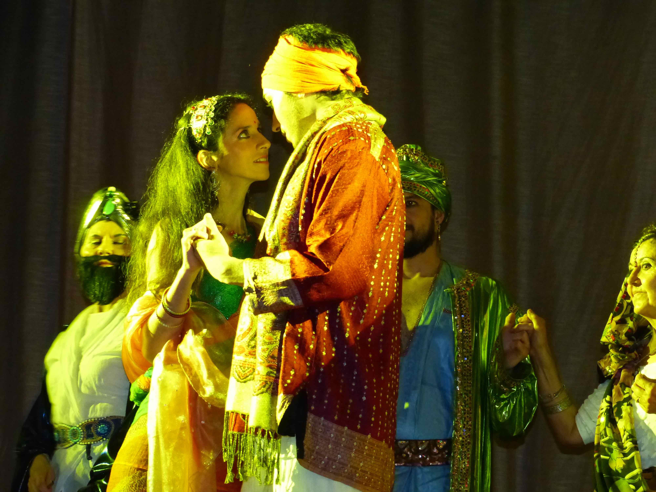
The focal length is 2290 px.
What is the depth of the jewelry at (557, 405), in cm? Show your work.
Edges: (545, 414), (570, 397)
Actual size ~ 7.4 cm
Size in the image = sqrt((570 - 545)**2 + (414 - 397)**2) = 30 px
Distance = focal length * actual size / size in the image = 2290 * 7.4 / 30 = 564.9 cm
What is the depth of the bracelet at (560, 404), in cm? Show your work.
Edges: (544, 413), (570, 398)
Actual size ~ 7.4 cm
Size in the image = sqrt((570 - 544)**2 + (413 - 398)**2) = 30 px
Distance = focal length * actual size / size in the image = 2290 * 7.4 / 30 = 564.9 cm
